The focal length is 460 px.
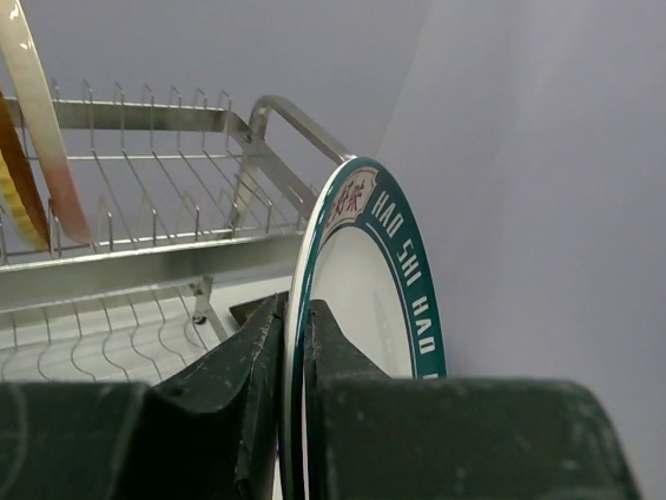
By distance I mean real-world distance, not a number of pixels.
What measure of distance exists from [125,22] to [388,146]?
19.86 inches

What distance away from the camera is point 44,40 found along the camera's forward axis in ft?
1.632

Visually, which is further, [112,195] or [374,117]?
[374,117]

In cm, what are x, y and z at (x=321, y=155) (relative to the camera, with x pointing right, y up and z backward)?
(-2.2, 17.2, -84.3)

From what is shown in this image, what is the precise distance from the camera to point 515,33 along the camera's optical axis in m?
0.676

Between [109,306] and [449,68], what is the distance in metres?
0.650

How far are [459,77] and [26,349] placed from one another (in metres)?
0.744

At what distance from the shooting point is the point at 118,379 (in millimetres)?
576

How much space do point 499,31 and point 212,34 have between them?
416 mm

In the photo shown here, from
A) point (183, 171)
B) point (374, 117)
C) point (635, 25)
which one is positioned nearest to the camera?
point (635, 25)

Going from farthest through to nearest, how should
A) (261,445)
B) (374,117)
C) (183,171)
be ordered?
(374,117), (183,171), (261,445)

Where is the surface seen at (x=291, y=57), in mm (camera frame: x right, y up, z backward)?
(-61, 285, -686)

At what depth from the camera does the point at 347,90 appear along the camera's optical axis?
2.559ft

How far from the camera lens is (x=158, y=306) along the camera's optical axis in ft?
2.275

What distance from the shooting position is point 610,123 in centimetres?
59.9

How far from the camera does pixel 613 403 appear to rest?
0.635 metres

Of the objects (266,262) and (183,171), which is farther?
(183,171)

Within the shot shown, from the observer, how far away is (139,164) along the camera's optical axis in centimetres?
65.0

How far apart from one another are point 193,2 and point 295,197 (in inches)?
12.06

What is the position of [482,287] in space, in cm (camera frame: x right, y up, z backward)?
(24.5, -6.1, -77.0)

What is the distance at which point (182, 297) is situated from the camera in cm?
72.2

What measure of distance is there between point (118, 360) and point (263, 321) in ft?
1.846
